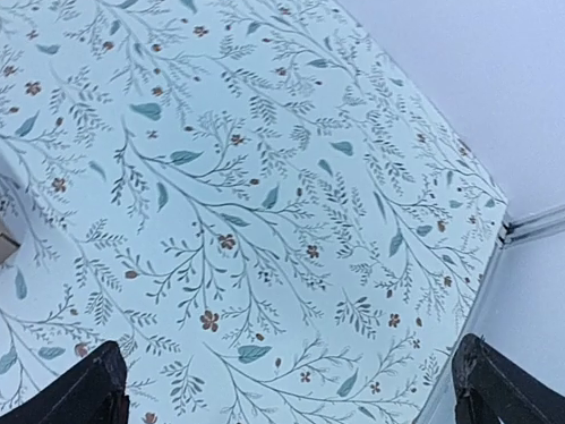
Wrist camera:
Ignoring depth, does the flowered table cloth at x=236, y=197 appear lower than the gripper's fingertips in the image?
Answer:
No.
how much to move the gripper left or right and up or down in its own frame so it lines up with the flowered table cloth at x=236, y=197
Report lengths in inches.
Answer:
Shift 1.9in left and 3.8in down.
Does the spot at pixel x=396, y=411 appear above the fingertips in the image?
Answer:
No.
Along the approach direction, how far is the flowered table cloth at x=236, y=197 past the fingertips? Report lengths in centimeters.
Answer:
26.4cm ahead.
